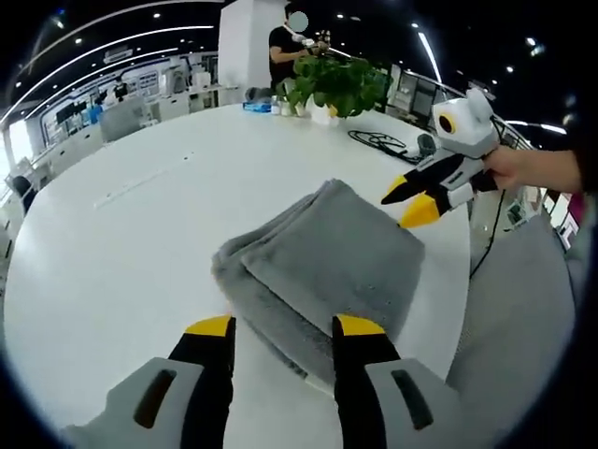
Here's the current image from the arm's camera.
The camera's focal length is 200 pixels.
[request] Camera distance of the potted plant at pixel (335,84), in centimeters? Tell me briefly.
[reply] I'd say 51.5 centimeters.
[request] What depth would a depth sensor at the camera report for the grey towel at pixel (322,262), in centimeters? Tell me briefly.
[reply] Approximately 17.2 centimeters.
[request] Can you measure the grey towel at pixel (322,262) to the spot at (432,90), in centimeters? Tell me briefly.
[reply] 657.2 centimeters
[request] Please tell me the depth of the spot at (254,67) as seen from the camera. (Unit: centimeters) Tell me briefly.
[reply] Somewhere near 215.3 centimeters.
[request] Does the camera see the spot at (196,230) from a shorter distance than the spot at (262,62)? (yes/no)
[reply] yes
[request] The spot at (273,197) — depth, in centimeters? Tell me briefly.
[reply] The depth is 29.9 centimeters.
[request] Hey, which is nearer the camera, the spot at (177,92) or the spot at (313,387)? Tell me briefly.
[reply] Pretty sure it's the spot at (313,387).
[request] At what distance from the camera does the spot at (432,90) appear, in centimeters? Tell me briefly.
[reply] 353.9 centimeters, roughly.
